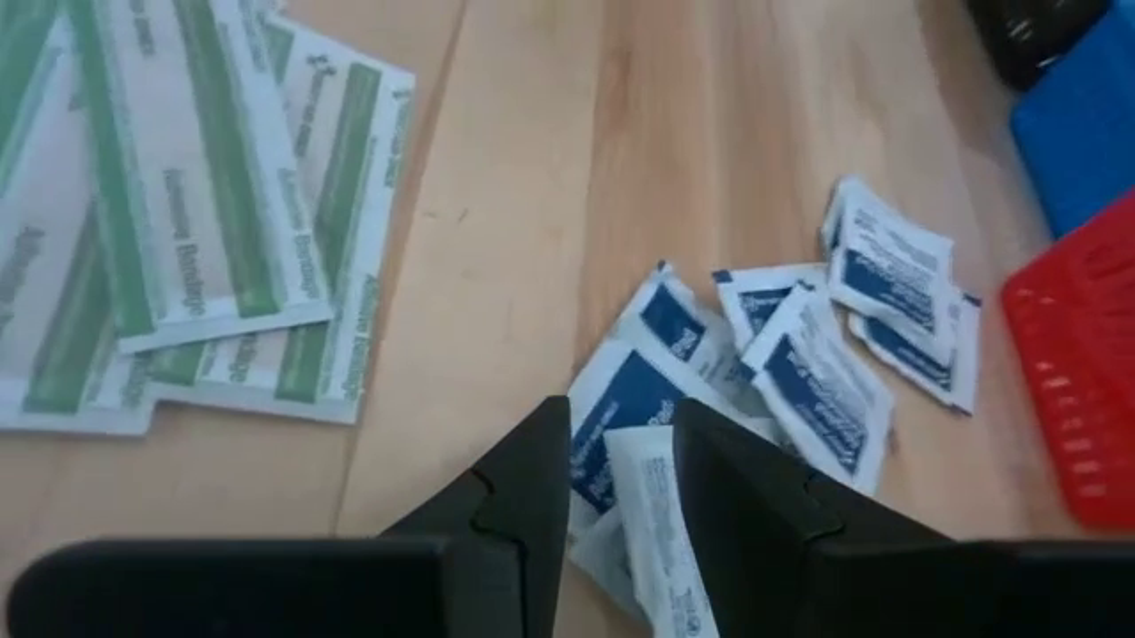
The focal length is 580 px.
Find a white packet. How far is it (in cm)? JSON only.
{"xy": [215, 263], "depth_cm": 11.0}
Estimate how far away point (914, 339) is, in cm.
18.8
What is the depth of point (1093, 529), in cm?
18.5
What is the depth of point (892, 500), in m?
0.160
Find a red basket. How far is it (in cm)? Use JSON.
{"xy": [1070, 295], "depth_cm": 19.4}
